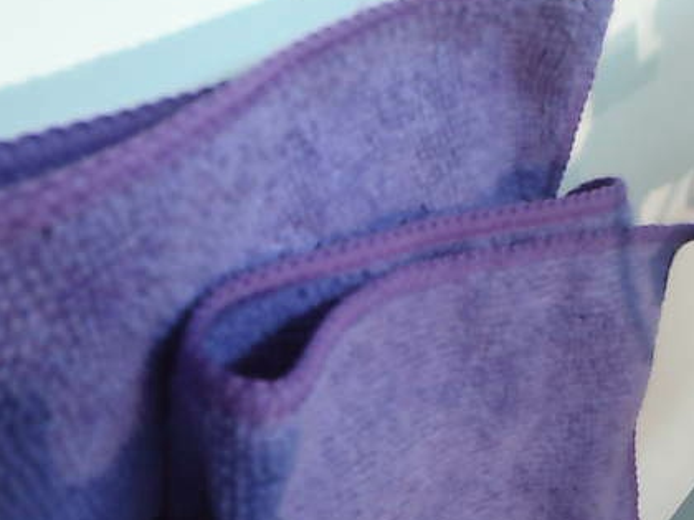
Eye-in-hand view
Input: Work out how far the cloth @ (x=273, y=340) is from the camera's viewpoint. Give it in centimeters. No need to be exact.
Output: Approx. 11 centimeters.
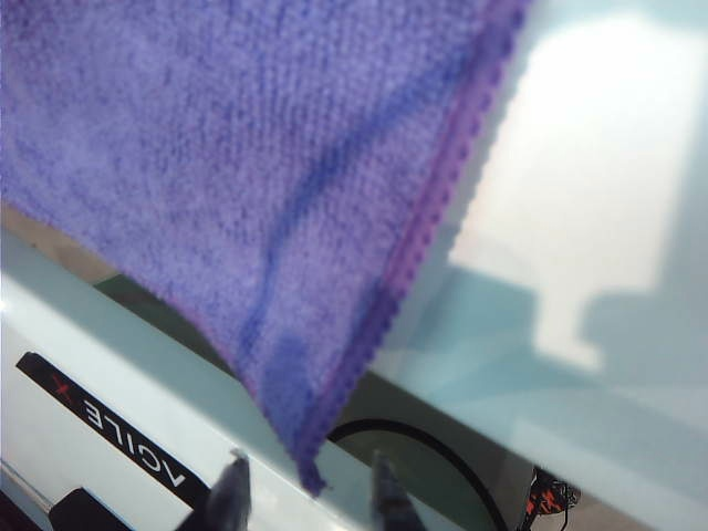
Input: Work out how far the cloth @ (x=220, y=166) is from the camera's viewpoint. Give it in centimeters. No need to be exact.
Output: Approx. 10 centimeters.
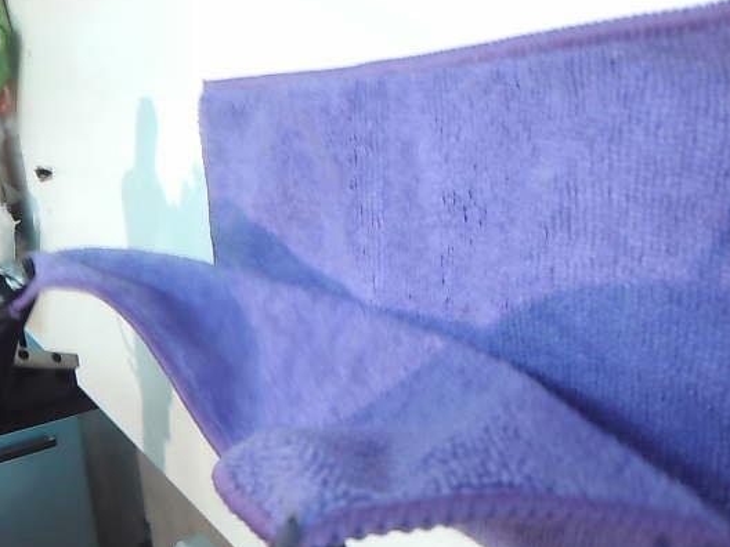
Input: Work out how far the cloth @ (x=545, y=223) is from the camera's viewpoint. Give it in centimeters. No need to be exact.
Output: Approx. 17 centimeters.
